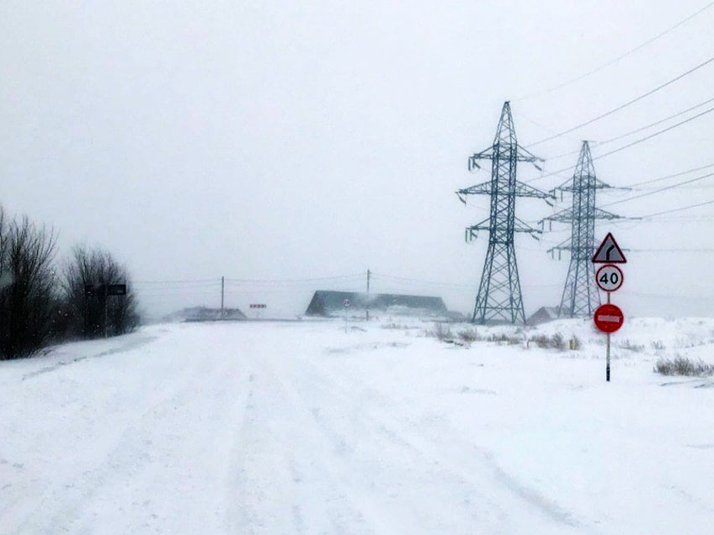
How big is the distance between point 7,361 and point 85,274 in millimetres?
19002

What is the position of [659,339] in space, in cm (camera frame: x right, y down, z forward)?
(1251, 298, 3187)

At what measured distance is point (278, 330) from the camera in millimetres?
52471

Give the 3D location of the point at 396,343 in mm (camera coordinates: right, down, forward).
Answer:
(1548, 3013, 30431)

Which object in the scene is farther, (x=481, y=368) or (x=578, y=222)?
(x=578, y=222)

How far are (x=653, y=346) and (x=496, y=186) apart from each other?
52.5 ft

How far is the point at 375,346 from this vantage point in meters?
30.2

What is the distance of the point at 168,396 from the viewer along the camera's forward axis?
618 inches

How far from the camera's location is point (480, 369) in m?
19.0

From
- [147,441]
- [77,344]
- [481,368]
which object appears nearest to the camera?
[147,441]

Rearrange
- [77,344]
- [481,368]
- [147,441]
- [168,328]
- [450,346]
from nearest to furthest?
[147,441] → [481,368] → [450,346] → [77,344] → [168,328]

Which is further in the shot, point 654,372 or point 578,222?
point 578,222

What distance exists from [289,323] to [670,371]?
53.8m

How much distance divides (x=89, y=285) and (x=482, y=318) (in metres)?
22.2

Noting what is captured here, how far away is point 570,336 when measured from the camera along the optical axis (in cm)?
3374

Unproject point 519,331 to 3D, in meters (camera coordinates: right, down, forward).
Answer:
(7.92, 3.13, 37.45)

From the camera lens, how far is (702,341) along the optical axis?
28.1 m

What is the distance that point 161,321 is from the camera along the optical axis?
262ft

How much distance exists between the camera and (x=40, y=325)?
29044 mm

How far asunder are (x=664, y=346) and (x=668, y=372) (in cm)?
1294

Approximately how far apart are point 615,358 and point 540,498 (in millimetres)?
13792

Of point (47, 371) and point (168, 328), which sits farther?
point (168, 328)

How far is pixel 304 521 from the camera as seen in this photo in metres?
6.84
